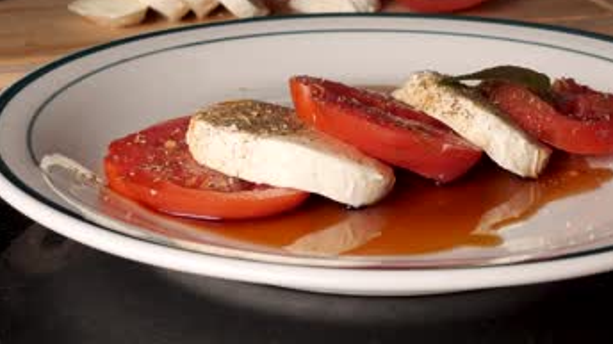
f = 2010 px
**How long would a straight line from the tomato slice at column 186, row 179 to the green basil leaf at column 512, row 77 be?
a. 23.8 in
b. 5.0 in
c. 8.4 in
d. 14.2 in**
b. 5.0 in

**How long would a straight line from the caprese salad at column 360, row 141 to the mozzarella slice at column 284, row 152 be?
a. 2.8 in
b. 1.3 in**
b. 1.3 in

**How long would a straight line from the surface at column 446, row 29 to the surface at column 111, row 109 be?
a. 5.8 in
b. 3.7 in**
a. 5.8 in

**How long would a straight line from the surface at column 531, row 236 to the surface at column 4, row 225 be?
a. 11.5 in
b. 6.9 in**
b. 6.9 in

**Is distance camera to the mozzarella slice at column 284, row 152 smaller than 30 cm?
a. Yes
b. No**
b. No

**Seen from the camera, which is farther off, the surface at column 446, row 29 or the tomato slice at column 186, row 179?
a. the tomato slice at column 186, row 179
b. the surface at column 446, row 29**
b. the surface at column 446, row 29

